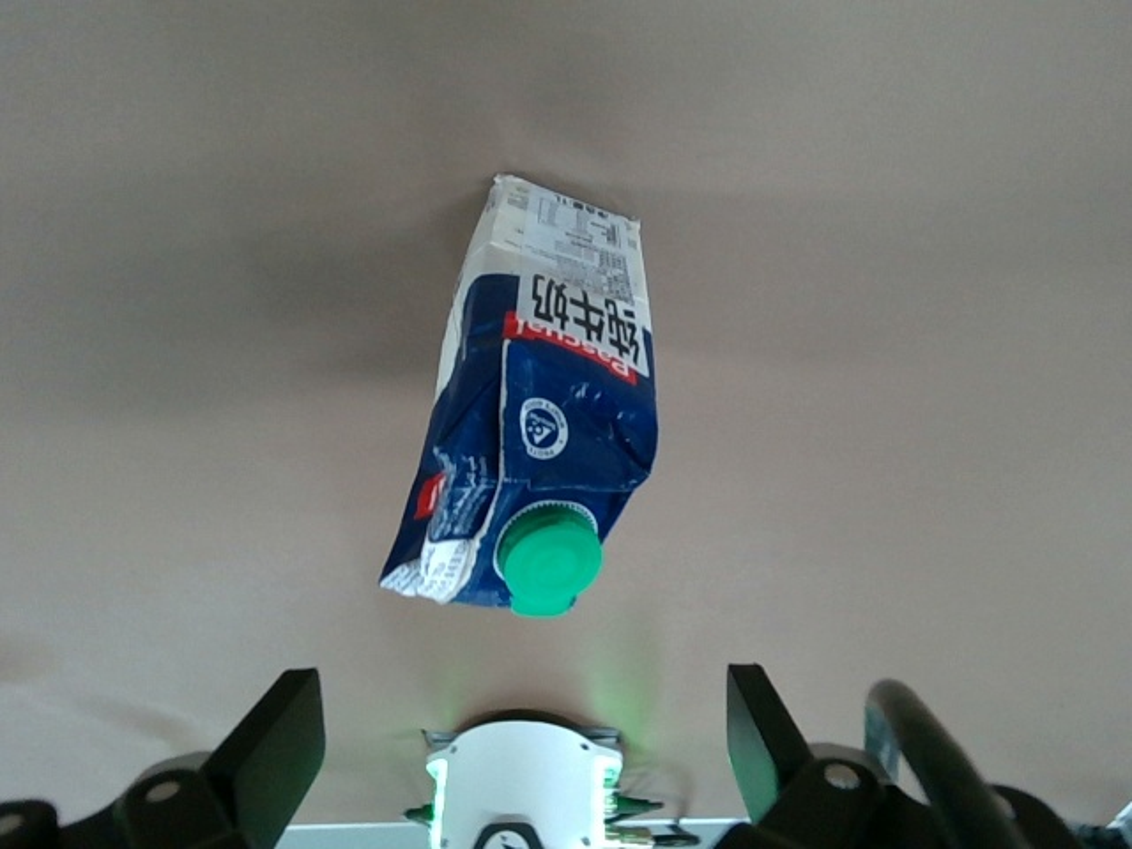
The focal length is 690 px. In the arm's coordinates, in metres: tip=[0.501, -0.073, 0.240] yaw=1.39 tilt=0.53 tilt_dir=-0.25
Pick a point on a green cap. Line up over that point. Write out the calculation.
Green cap: pixel (552, 547)
Going straight down, the gripper lands at: (536, 542)
Offset right in the image ≈ 0.004 m
Offset up in the image ≈ -0.003 m
Image right, in the arm's axes = (cos(yaw), sin(yaw)) = (cos(1.39), sin(1.39)) = (0.180, 0.984)
Image up, in the arm's axes = (-sin(yaw), cos(yaw)) = (-0.984, 0.180)
Move = offset right · image right + offset up · image up = 0.004 · (0.180, 0.984) + (-0.003) · (-0.984, 0.180) = (0.004, 0.003) m
Goal = tip + move = (0.501, -0.073) + (0.004, 0.003) = (0.505, -0.070) m
Distance to move = √(0.004² + 0.003²) = 0.005 m
Lined up before the move (within 0.02 m)? 0.005 < 0.02, so yes
